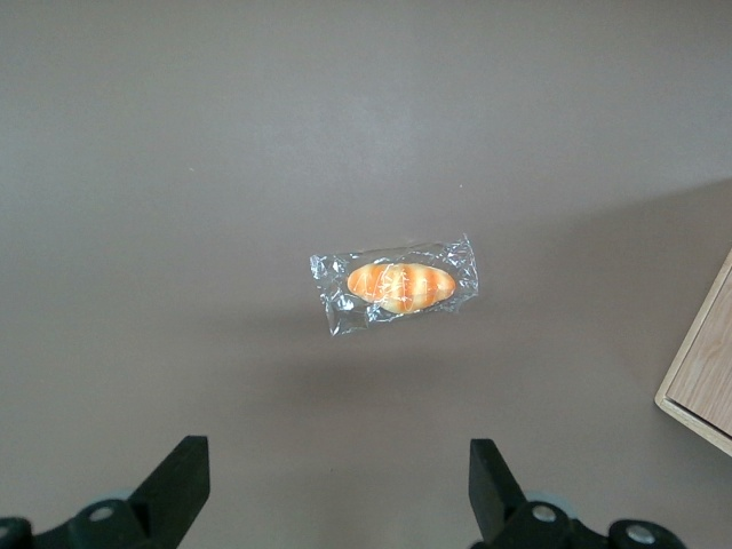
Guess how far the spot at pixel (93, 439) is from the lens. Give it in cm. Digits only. 57.0
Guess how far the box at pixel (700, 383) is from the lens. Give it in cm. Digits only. 53.8
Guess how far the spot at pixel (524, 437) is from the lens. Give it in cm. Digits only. 59.2
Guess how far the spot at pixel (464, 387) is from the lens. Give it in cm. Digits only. 57.8
